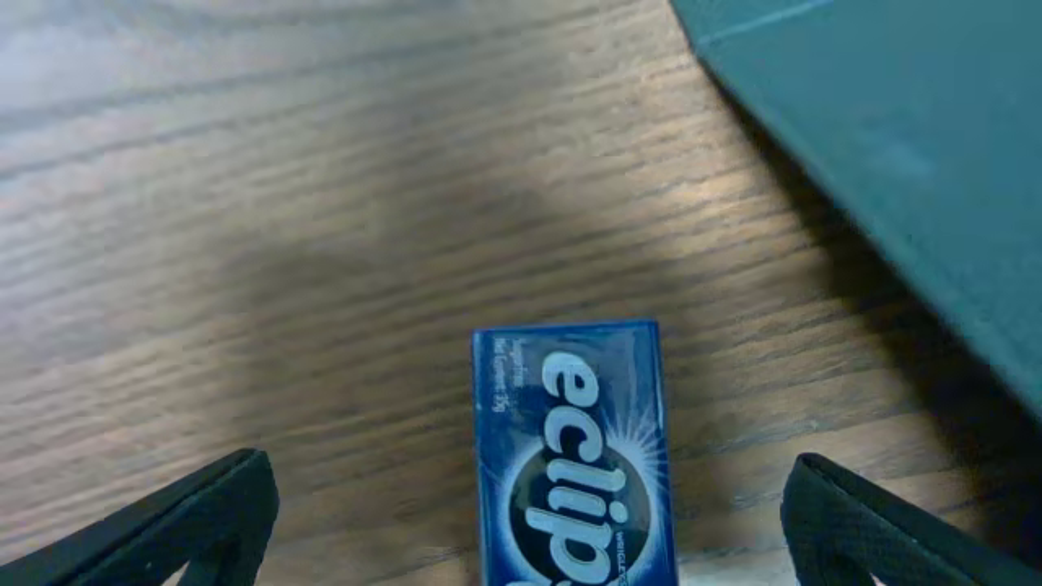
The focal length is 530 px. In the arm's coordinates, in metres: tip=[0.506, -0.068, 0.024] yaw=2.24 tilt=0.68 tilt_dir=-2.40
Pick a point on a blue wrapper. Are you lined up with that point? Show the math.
Blue wrapper: pixel (570, 409)
Where the gripper would land if it went straight down: (522, 477)
Error right in the image ≈ 0.009 m
Error up in the image ≈ 0.013 m
Image right, in the arm's axes = (cos(yaw), sin(yaw)) = (cos(2.24), sin(2.24)) = (-0.620, 0.784)
Image up, in the arm's axes = (-sin(yaw), cos(yaw)) = (-0.784, -0.620)
Move = error right × image right + error up × image up = 0.009 × (-0.620, 0.784) + 0.013 × (-0.784, -0.620) = (-0.016, -0.001) m
Goal = tip + move = (0.506, -0.068) + (-0.016, -0.001) = (0.490, -0.069) m
Distance to move = √((-0.016)² + (-0.001)²) = 0.016 m
Lined up (within 0.02 m)? 0.016 < 0.02, so yes
